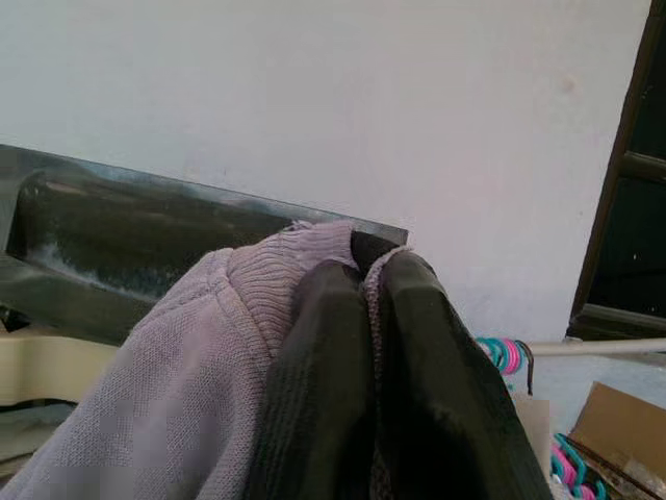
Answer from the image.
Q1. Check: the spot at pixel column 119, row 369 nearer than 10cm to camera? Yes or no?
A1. yes

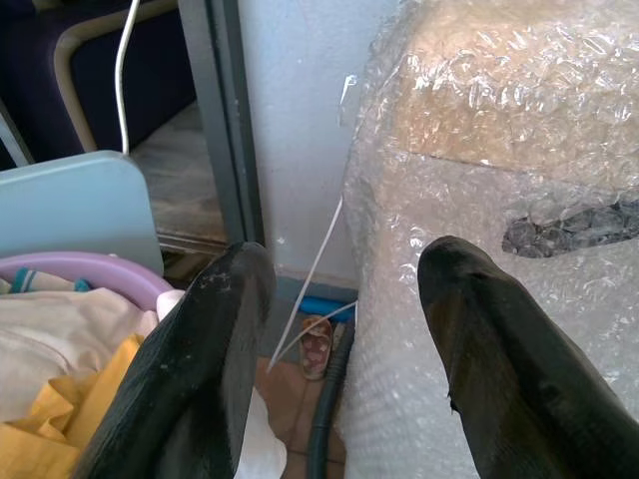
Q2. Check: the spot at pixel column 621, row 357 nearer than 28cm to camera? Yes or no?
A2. yes

